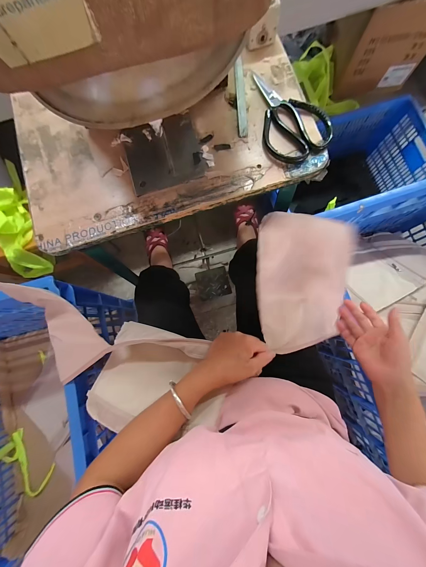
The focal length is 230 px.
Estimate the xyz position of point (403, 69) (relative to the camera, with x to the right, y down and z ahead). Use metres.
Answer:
(0.710, -0.801, 0.853)

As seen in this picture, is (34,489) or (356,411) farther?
(34,489)

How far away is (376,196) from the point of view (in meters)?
0.613

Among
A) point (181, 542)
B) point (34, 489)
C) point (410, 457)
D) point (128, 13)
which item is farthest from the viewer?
point (34, 489)

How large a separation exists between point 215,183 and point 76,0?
245 mm

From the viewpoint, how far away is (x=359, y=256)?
82.8 cm

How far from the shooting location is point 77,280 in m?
1.031

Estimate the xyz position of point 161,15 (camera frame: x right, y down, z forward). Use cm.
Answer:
(-3.4, -17.7, 15.1)

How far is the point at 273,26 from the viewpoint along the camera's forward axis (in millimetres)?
370

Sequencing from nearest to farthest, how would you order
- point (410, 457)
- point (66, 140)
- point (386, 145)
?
1. point (410, 457)
2. point (66, 140)
3. point (386, 145)

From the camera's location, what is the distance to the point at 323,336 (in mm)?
522

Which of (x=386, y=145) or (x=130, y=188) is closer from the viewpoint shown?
(x=130, y=188)

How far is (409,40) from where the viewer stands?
767mm

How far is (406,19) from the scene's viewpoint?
70.5 centimetres

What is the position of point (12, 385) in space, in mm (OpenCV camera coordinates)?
(-798, 406, 907)

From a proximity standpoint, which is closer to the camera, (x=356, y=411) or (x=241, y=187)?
(x=241, y=187)

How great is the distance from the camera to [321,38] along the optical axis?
0.908 metres

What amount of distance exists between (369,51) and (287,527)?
1264 millimetres

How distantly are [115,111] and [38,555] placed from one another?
0.439 m

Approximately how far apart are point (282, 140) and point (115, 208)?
290 mm

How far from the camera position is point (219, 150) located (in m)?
0.372

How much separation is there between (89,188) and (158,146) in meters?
0.132

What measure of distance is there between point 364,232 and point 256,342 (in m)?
0.774
